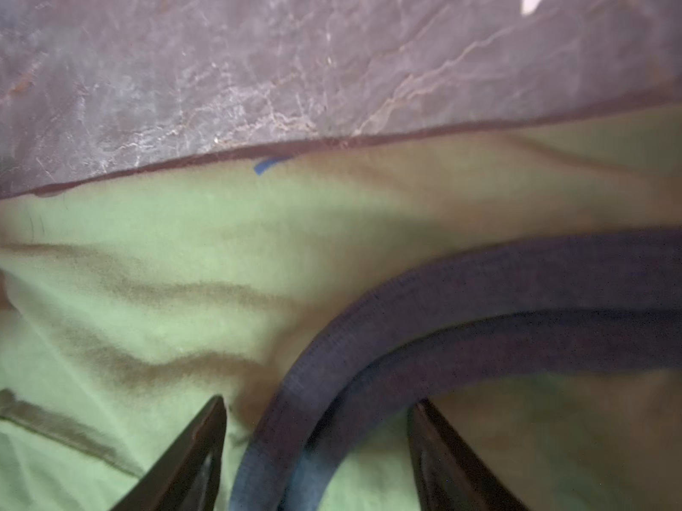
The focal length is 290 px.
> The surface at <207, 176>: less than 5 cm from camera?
Nope
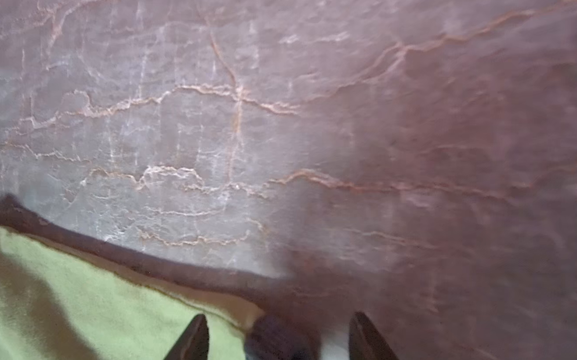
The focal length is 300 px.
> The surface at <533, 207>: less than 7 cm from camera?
Nope
